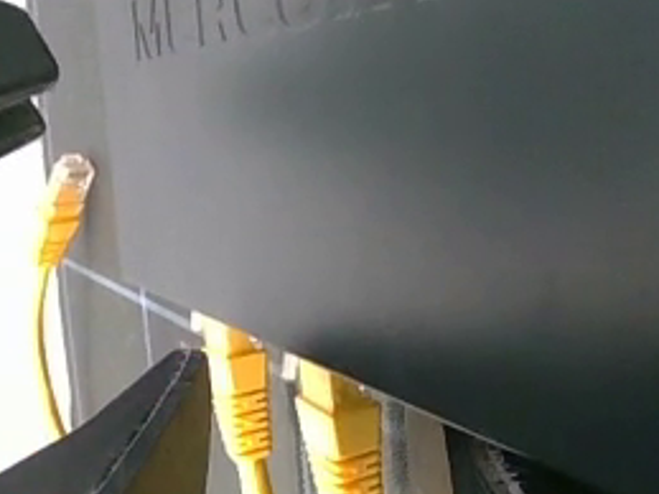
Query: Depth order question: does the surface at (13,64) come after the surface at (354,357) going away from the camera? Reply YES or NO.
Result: YES.
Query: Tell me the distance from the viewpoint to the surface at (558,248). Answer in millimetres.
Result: 86 mm.
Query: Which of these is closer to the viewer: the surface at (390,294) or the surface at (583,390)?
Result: The surface at (583,390).
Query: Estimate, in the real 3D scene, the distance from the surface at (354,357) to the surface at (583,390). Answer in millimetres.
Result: 41 mm.
